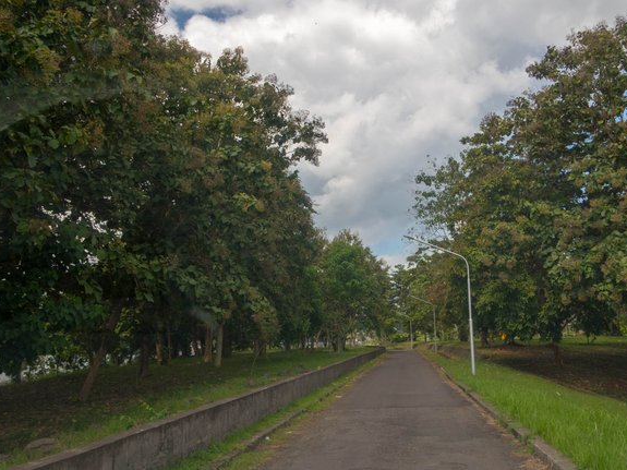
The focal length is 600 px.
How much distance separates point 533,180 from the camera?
22575 mm

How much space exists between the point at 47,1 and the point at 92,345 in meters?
15.5

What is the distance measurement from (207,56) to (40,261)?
10.6 meters

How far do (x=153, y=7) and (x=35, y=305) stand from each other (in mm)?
5837

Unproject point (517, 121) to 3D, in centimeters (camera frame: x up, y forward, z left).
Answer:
(445, 2304, -799)

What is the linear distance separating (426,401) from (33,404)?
11.2 m

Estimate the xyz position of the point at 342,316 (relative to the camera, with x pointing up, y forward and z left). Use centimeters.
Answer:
(-769, 5612, -279)

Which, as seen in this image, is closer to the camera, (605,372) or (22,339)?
(22,339)

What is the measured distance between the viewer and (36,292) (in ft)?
34.2

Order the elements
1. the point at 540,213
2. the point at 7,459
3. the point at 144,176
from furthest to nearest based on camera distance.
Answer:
the point at 540,213, the point at 144,176, the point at 7,459

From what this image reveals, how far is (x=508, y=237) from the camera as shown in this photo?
853 inches

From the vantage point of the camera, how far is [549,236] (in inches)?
780

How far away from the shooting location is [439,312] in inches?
1944

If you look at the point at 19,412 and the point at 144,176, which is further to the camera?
the point at 19,412

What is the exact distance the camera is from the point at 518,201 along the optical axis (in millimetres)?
23159

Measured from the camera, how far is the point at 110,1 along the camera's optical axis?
10.3 meters

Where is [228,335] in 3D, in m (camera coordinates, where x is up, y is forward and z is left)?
(-7.02, 42.23, 5.93)

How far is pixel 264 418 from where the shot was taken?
12.4m

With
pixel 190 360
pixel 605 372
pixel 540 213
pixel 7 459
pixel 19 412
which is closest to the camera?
pixel 7 459

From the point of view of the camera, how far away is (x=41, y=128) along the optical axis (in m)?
7.48

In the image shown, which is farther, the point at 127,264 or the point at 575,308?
the point at 575,308

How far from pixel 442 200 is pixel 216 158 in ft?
97.5

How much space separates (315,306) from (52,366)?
59.4 ft
